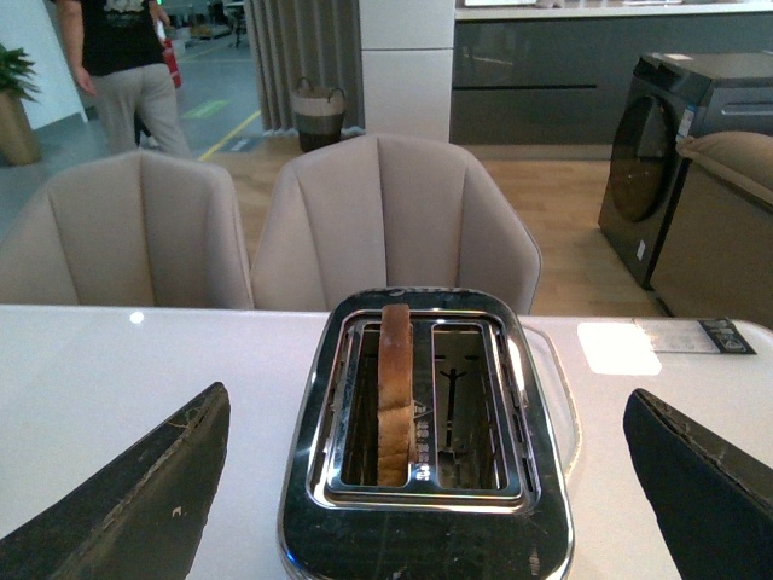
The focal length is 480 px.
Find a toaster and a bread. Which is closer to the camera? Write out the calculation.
Toaster: at (478, 510), depth ≈ 23.6 cm
Bread: at (395, 341), depth ≈ 29.9 cm
Depths: 23.6 < 29.9
Closer to the camera: toaster
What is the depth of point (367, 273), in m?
0.90
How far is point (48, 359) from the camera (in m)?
0.66
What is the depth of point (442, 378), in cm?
40.2
